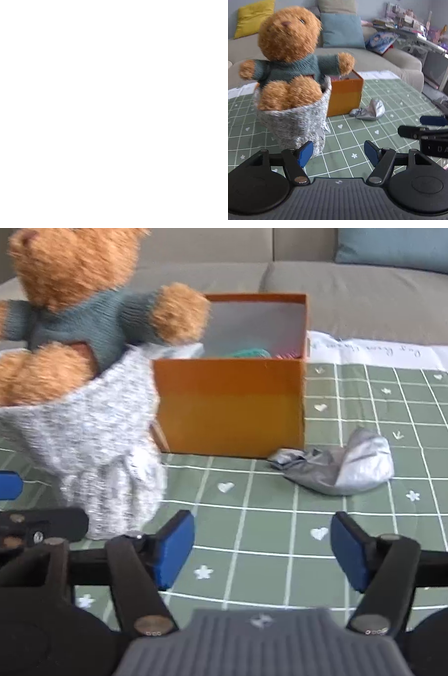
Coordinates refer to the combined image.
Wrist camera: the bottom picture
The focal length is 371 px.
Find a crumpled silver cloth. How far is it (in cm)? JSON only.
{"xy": [343, 469], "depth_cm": 33.5}
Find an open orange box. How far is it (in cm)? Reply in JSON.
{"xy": [240, 400], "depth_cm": 34.9}
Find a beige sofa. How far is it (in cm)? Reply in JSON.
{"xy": [367, 291], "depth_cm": 80.6}
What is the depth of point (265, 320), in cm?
51.0
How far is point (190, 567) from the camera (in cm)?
29.1
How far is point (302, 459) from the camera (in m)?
0.378
